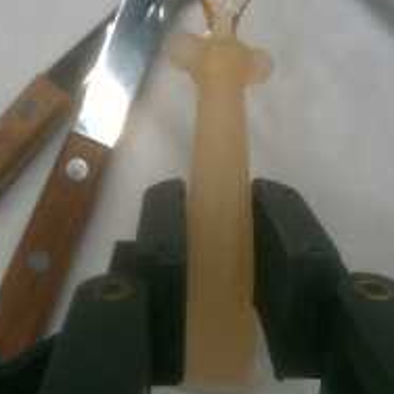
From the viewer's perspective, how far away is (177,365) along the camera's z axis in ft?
0.238

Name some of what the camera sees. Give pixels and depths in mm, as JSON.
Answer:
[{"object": "wooden-handled knife", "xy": [80, 172], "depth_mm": 126}, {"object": "pale translucent spoon", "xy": [216, 208], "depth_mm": 81}]

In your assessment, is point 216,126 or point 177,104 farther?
point 177,104

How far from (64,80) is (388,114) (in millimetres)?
96

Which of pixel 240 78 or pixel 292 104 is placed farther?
pixel 292 104

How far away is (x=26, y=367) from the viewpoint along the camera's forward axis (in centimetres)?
6.2

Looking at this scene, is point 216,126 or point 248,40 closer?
point 216,126

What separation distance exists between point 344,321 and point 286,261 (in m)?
0.012

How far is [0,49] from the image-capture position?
148mm

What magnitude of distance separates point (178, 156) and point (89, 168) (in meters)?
0.028

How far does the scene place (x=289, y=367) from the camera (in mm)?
72

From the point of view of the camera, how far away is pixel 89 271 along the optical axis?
0.134 m

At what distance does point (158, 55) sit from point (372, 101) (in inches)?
2.61

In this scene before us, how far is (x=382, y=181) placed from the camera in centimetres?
13.2

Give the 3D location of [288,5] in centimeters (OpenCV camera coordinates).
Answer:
(2.8, -6.0, 14.2)

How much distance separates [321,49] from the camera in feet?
0.457

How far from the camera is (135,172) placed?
13.8 cm

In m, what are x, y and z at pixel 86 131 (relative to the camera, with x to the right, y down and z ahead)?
(-0.032, -0.019, 0.129)
